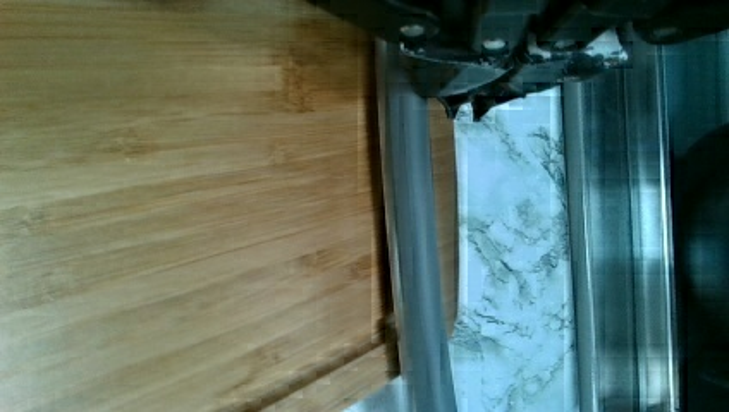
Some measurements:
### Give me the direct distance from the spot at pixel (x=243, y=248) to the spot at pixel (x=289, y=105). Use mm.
Between the spot at pixel (x=243, y=248) and the spot at pixel (x=289, y=105), the distance is 46 millimetres.

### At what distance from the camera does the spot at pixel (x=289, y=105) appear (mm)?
Looking through the camera, the spot at pixel (x=289, y=105) is about 163 millimetres away.

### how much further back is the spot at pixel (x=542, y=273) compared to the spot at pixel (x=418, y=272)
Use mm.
The range offset of the spot at pixel (x=542, y=273) beyond the spot at pixel (x=418, y=272) is 120 millimetres.

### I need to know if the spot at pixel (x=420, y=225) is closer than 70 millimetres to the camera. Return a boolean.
False

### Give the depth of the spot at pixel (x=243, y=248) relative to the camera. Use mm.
Measured from the camera, the spot at pixel (x=243, y=248) is 152 millimetres away.

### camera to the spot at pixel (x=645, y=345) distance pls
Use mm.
Relative to the camera, the spot at pixel (x=645, y=345) sits at a depth of 308 millimetres.

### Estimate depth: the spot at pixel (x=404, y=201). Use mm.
From the viewpoint of this photo, the spot at pixel (x=404, y=201) is 183 millimetres away.

